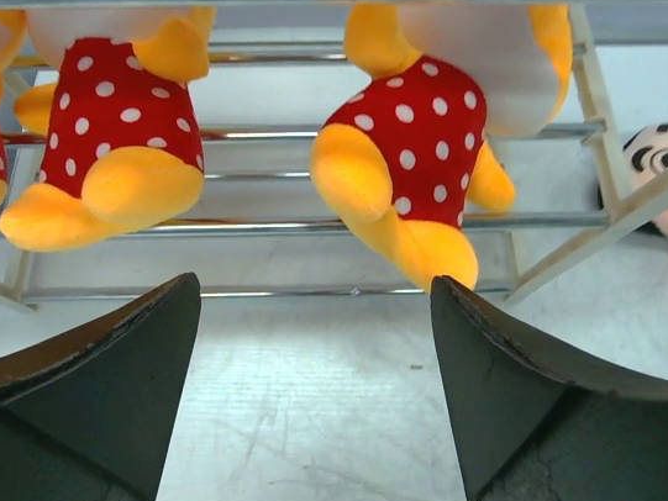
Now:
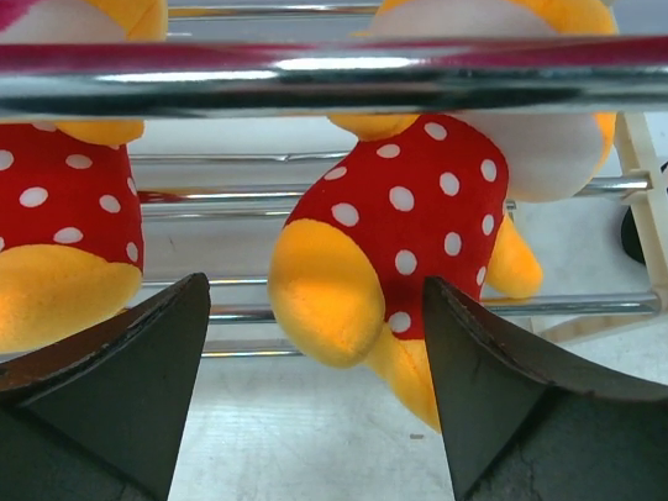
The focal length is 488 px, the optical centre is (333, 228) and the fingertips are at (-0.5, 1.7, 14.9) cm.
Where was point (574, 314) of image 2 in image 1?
[542, 228]
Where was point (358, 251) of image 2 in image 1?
[373, 145]
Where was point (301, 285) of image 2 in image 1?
[335, 158]
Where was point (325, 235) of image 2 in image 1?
[350, 133]
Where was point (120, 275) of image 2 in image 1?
[192, 176]
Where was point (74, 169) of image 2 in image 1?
[157, 98]
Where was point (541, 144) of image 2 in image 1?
[511, 83]
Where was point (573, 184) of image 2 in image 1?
[538, 118]
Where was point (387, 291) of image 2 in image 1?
[393, 179]
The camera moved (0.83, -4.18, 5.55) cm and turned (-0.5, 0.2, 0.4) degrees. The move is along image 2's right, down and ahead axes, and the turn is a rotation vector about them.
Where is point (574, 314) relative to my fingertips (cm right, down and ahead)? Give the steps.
Match in image 1: (542, 228)
Lens distortion: small
With the camera's turn undone = (542, 228) rotated by (0.5, -0.2, -0.4) degrees = (540, 222)
Disparity in y = 222 − 314 = -92 px
Pixels from centre = 222 − 228 = -6 px
Depth = (focal length × move down − pixels from centre × move ahead) / disparity = (488 × (-4.18) − (-6) × 5.55) / (-92) = (-2039.84 − (-33.3)) / (-92) = -2006.54 / (-92) = 21.8 cm
Right of the camera = (x − centre x) × depth / focal length = (574 − 333) × 21.8 / 488 = 10.8 cm
Down from the camera = (y − centre y) × depth / focal length = (314 − 228) × 21.8 / 488 = 3.8 cm
From the fingertips = (right, down, depth) − fingertips = (10.8, 3.8, 21.8) − (-0.5, 1.7, 14.9) = (11.3, 2.1, 6.9) cm
Between the fingers? no
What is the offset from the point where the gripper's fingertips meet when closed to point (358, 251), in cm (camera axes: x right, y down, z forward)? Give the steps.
Match in image 1: (373, 145)
Lens distortion: small
With the camera's turn undone = (373, 145) rotated by (0.5, -0.2, -0.4) degrees = (371, 140)
Disparity in y = 140 − 251 = -111 px
Pixels from centre = 140 − 228 = -88 px
Depth = (focal length × move down − pixels from centre × move ahead) / disparity = (488 × (-4.18) − (-88) × 5.55) / (-111) = (-2039.84 − (-488.4)) / (-111) = -1551.44 / (-111) = 14.0 cm
Right of the camera = (x − centre x) × depth / focal length = (358 − 333) × 14.0 / 488 = 0.7 cm
Down from the camera = (y − centre y) × depth / focal length = (251 − 228) × 14.0 / 488 = 0.7 cm
From the fingertips = (right, down, depth) − fingertips = (0.7, 0.7, 14.0) − (-0.5, 1.7, 14.9) = (1.2, -1.0, -0.9) cm
Between the fingers? maybe
